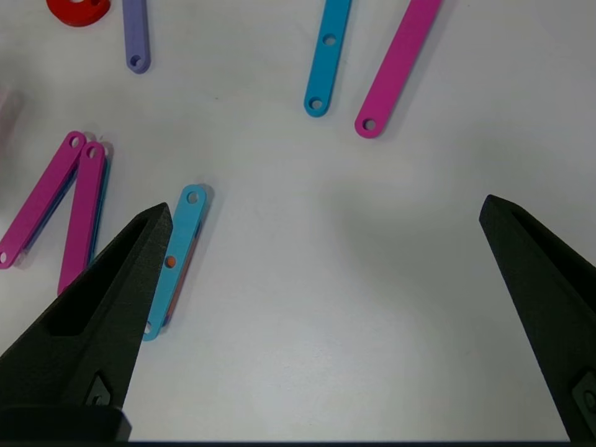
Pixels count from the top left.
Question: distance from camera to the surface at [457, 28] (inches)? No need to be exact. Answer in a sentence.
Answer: The distance from the camera to the surface at [457, 28] is 11 in.

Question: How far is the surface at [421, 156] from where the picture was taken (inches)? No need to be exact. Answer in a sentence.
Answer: The distance from the camera to the surface at [421, 156] is 11 in.

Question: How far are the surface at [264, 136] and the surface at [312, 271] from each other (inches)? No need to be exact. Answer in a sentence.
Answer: Going straight from the surface at [264, 136] to the surface at [312, 271] covers 4 in.

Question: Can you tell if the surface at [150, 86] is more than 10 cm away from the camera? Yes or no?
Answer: yes

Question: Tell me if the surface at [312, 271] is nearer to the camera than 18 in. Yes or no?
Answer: yes

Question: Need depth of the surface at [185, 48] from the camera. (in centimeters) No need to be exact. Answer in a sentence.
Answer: The camera sees the surface at [185, 48] at a depth of 33 cm.

